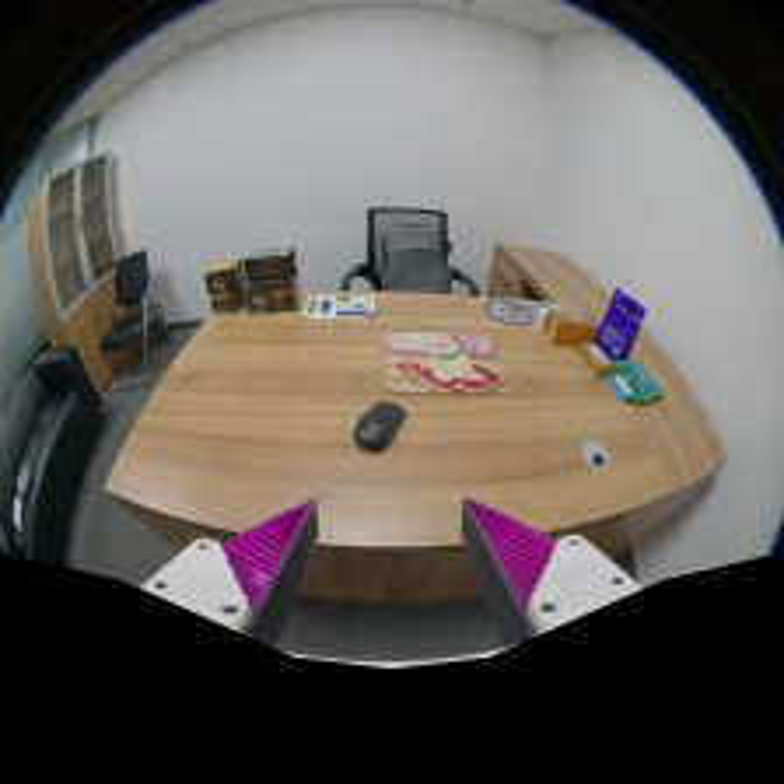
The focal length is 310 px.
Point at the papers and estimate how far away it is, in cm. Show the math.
Position in the image: (439, 355)
Edges: (386, 364), (498, 364)
Apparent span = 498 - 386 = 112 px
Physical span ≈ 25.4 cm
Distance = focal length * physical span / apparent span = 310 * 25.4 / 112 = 70.3 cm
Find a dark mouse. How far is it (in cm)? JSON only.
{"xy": [379, 425], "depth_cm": 48.7}
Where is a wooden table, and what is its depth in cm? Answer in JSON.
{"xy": [246, 439], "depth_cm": 48.7}
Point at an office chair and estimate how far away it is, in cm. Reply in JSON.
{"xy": [418, 250], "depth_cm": 138.0}
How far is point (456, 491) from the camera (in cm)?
43.9
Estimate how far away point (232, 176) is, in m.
1.407
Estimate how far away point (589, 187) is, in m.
1.095
